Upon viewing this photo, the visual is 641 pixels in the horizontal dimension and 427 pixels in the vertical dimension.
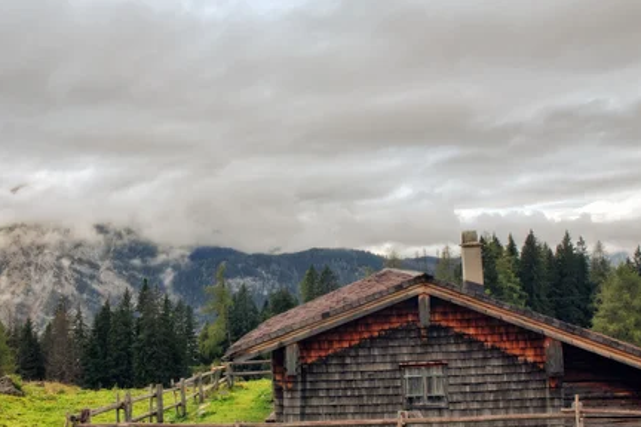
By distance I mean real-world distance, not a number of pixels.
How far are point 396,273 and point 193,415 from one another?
10.7m

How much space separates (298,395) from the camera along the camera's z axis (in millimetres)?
17587

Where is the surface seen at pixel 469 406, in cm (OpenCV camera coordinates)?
(386, 502, 1747)

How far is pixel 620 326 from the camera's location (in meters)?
61.4

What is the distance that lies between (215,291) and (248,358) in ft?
200

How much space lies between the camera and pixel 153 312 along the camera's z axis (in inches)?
2987

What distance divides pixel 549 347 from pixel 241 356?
314 inches

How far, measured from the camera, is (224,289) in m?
78.1

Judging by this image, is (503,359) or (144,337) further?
(144,337)

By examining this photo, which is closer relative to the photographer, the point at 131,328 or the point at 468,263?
the point at 468,263

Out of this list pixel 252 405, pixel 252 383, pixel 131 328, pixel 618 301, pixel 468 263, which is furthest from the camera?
pixel 131 328

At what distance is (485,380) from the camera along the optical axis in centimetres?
1753

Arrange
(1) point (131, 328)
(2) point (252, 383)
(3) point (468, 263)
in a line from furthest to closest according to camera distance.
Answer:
(1) point (131, 328) > (2) point (252, 383) > (3) point (468, 263)

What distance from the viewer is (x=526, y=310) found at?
56.5 ft

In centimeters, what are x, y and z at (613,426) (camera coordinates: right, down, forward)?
(763, 556, 1762)

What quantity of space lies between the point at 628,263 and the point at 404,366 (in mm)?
58462

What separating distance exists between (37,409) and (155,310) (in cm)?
5047

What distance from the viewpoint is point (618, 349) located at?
16883 millimetres

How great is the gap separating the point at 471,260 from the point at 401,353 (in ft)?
15.1

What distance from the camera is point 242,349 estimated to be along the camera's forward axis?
17568 millimetres

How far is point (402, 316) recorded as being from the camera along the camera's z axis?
1782cm

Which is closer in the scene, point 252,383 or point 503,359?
point 503,359

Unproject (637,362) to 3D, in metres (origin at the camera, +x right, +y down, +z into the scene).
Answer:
(7.87, 3.71, 16.84)
